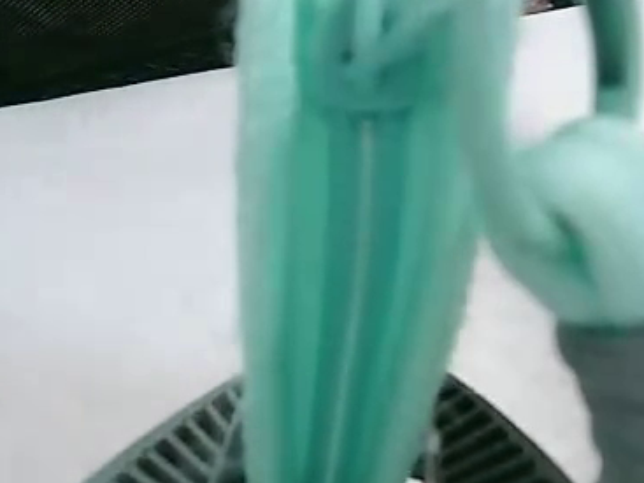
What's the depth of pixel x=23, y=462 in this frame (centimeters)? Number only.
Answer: 26.9
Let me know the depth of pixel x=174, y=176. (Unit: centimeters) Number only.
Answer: 37.1
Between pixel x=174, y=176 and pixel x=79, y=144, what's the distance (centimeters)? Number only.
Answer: 6.0
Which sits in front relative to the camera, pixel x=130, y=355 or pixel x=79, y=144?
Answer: pixel x=130, y=355
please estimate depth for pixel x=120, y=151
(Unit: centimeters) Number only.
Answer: 38.8
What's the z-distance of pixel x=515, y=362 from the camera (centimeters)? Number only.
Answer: 29.1
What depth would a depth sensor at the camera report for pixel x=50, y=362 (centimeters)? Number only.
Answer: 29.9
